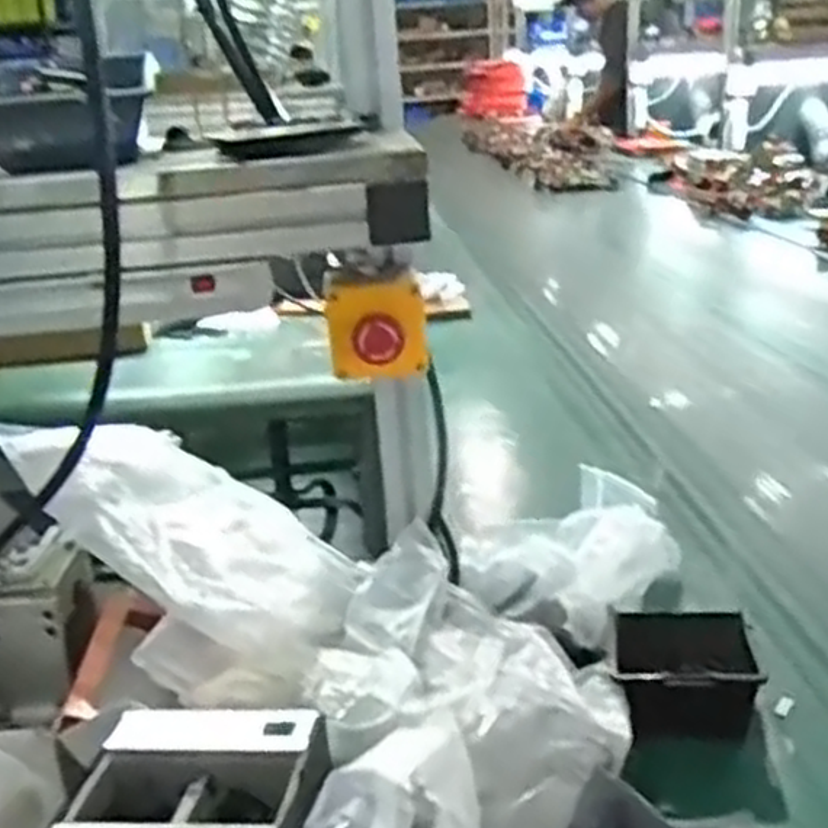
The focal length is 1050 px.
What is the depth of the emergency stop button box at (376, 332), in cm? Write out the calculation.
Endpoints: (376, 280), (376, 380)
Actual size ≈ 7.4 cm
Apparent size = 380 − 280 = 100 px
Depth = focal length × actual size / apparent size = 1050 × 7.4 / 100 = 77.7 cm
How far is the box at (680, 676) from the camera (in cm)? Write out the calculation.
Endpoints: (613, 676), (765, 676)
Actual size ≈ 12.3 cm
Apparent size = 765 − 613 = 152 px
Depth = focal length × actual size / apparent size = 1050 × 12.3 / 152 = 85.0 cm
